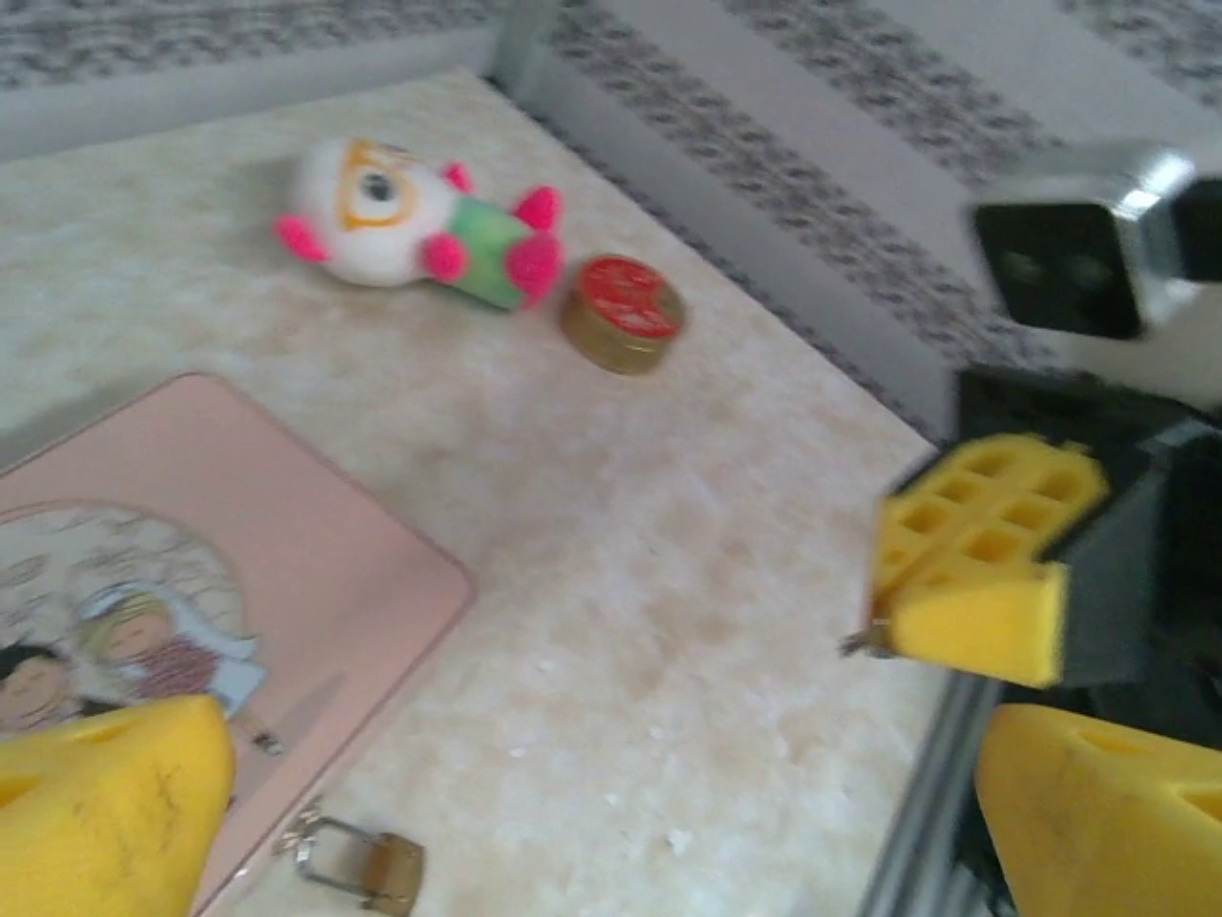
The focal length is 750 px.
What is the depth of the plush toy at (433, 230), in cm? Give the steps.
True span ~ 18.3 cm
Opposite edges: (293, 193), (561, 264)
Span in the image = sqrt((561 - 293)**2 + (264 - 193)**2) = 277 px
Depth = focal length * true span / span in the image = 750 * 18.3 / 277 = 49.5 cm
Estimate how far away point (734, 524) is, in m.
0.545
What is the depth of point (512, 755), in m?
0.389
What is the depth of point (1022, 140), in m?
0.603
